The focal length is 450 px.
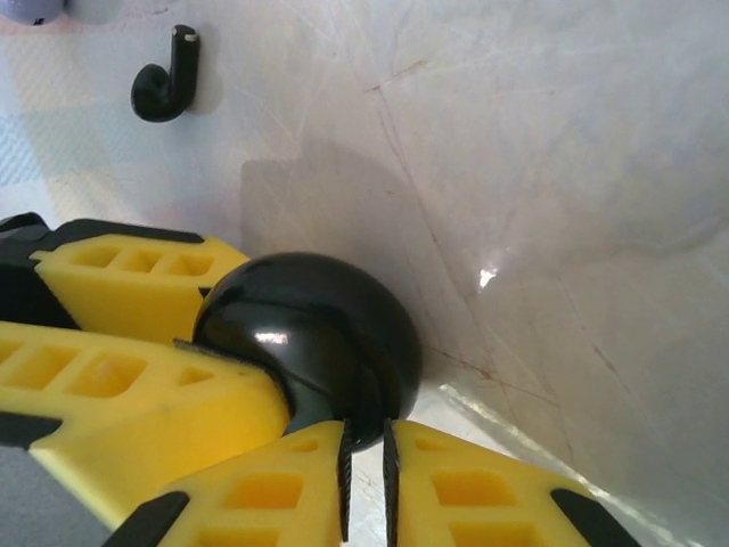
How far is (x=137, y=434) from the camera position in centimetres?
7.3

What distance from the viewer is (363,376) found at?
0.283 feet

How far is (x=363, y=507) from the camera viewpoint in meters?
0.145

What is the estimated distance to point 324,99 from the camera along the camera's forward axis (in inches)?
3.61

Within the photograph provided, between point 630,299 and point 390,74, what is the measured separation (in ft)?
0.174

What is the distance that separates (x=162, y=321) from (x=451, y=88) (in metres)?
0.083

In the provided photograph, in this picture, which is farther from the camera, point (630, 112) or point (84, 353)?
point (84, 353)

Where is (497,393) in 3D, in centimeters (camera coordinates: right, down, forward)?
(2.7, 2.3, 8.8)

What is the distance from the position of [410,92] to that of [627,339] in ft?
0.172

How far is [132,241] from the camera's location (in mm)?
116

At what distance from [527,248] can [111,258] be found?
99 mm

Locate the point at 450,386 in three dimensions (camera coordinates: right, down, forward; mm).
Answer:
(20, 24, 96)

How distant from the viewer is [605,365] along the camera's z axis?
70 mm

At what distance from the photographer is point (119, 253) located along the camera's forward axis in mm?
112

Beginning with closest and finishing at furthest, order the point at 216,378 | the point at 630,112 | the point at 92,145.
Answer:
the point at 630,112
the point at 216,378
the point at 92,145

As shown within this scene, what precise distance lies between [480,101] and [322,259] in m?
0.041

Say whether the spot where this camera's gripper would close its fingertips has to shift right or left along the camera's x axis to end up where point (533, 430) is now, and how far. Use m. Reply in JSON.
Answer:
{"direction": "right", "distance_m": 0.032}

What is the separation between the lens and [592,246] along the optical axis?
0.213 feet

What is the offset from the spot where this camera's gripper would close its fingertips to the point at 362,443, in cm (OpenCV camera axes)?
(-0.1, 0.0, 0.1)

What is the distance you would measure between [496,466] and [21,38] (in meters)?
0.278

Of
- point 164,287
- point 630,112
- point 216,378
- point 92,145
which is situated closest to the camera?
point 630,112

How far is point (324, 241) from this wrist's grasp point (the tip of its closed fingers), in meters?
0.047

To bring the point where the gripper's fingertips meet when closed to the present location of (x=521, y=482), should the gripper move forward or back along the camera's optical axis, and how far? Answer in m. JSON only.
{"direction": "back", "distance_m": 0.028}

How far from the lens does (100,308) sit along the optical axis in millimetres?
106

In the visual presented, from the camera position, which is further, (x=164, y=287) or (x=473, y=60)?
(x=164, y=287)

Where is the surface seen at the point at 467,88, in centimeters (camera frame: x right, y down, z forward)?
(1.7, -2.9, 6.9)

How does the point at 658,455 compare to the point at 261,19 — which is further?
the point at 261,19
